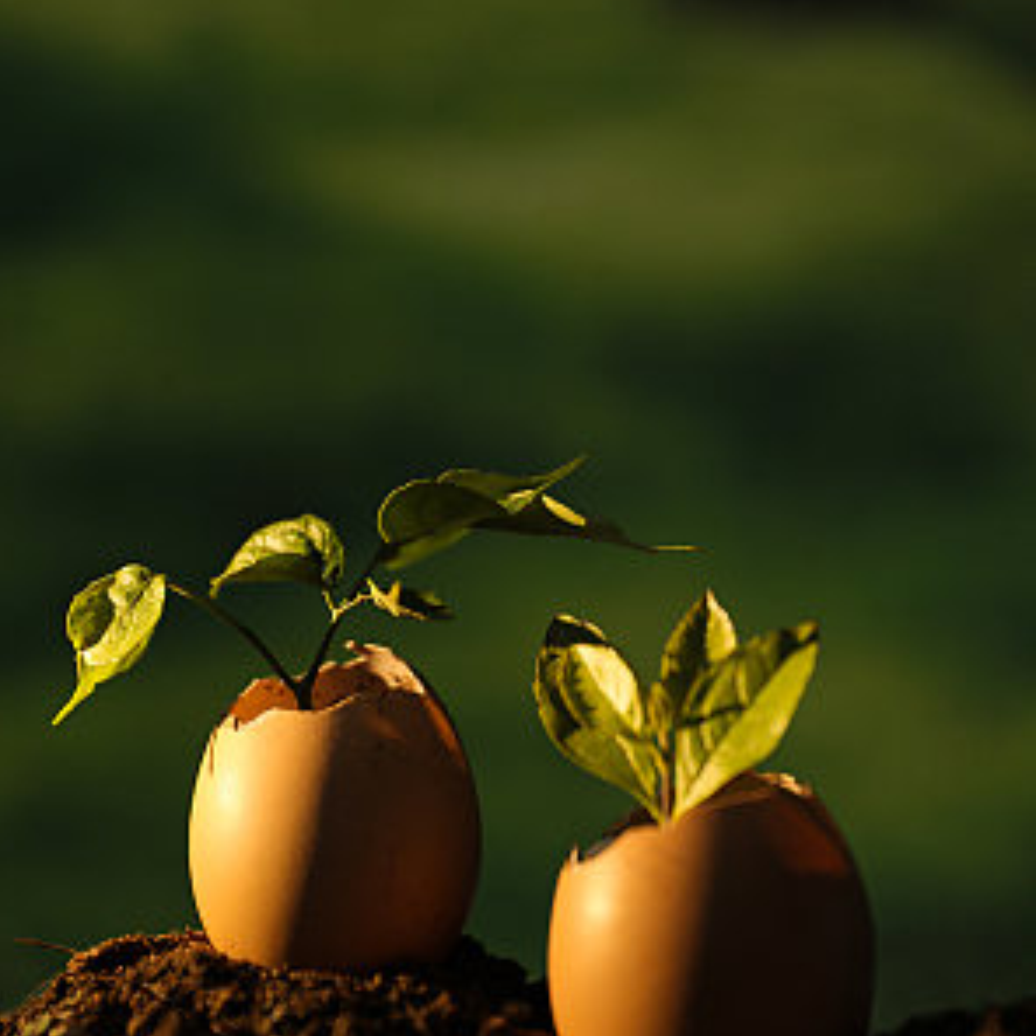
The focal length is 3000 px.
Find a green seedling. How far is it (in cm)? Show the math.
Pixel: (320, 568)
Opposite edges: (68, 638), (691, 547)
Apparent size = √((691 - 68)² + (638 - 547)²) = 630 px
True size ≈ 9.3 cm
Distance from the camera = focal length · true size / apparent size = 3000 · 9.3 / 630 = 44.3 cm
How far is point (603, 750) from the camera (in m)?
0.420
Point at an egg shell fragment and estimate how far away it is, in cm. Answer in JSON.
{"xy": [715, 953], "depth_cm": 40.0}
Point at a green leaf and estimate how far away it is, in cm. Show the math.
Pixel: (488, 512)
Opposite edges: (379, 516), (691, 547)
Apparent size = √((691 - 379)² + (547 - 516)²) = 314 px
True size ≈ 4.6 cm
Distance from the camera = focal length · true size / apparent size = 3000 · 4.6 / 314 = 43.9 cm
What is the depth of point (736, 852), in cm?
40.3
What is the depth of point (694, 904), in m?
0.401
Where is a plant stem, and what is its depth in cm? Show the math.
Pixel: (330, 631)
Opposite edges: (299, 705), (379, 540)
Apparent size = √((379 - 299)² + (705 - 540)²) = 183 px
True size ≈ 2.7 cm
Distance from the camera = focal length · true size / apparent size = 3000 · 2.7 / 183 = 44.3 cm
